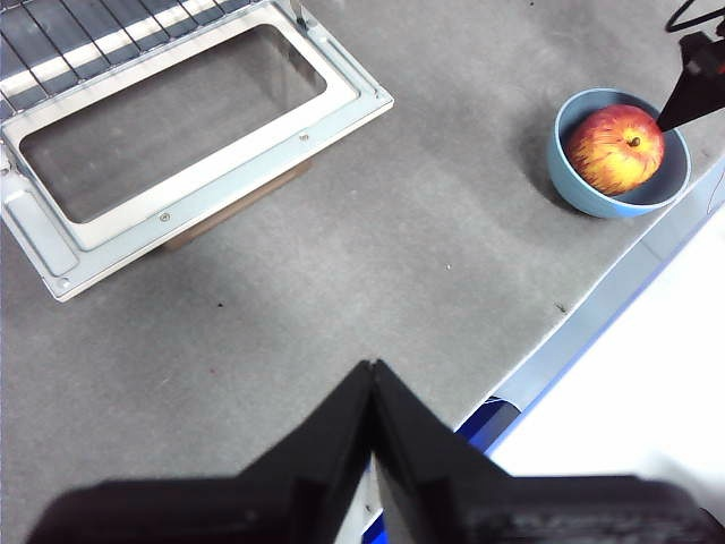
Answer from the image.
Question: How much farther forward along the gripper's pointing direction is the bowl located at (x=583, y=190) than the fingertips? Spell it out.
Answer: thirty-one centimetres

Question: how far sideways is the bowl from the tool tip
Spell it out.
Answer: right by seventeen centimetres

